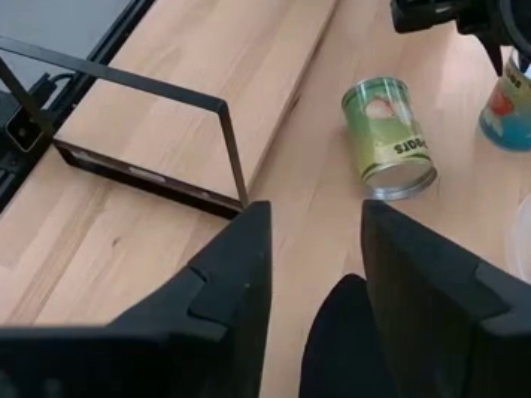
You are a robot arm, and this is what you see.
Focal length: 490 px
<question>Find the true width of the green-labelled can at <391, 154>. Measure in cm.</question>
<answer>About 6.0 cm.</answer>
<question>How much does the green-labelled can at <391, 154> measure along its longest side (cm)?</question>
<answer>About 11.7 cm.</answer>
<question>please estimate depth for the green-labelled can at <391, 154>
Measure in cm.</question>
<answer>About 41.4 cm.</answer>
